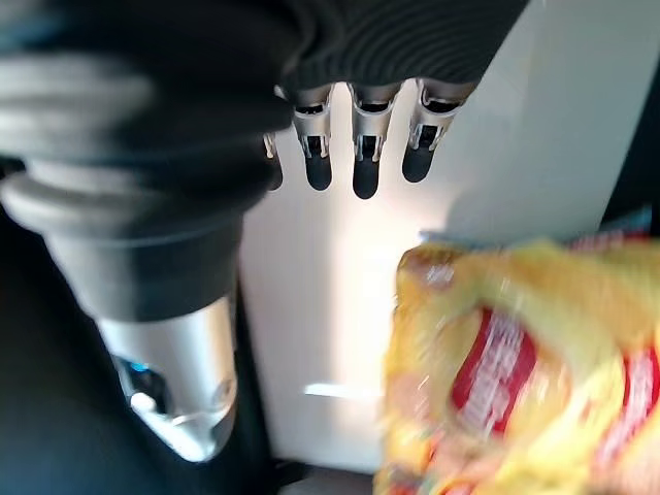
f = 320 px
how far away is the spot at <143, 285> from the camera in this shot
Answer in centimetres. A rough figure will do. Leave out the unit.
7
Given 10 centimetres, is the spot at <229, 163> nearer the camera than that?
Yes
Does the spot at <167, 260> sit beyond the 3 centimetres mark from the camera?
Yes
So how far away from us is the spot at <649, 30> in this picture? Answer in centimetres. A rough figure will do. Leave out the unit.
21
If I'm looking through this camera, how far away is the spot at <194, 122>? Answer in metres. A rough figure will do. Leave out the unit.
0.05
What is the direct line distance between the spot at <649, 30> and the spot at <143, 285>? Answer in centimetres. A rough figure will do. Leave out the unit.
34
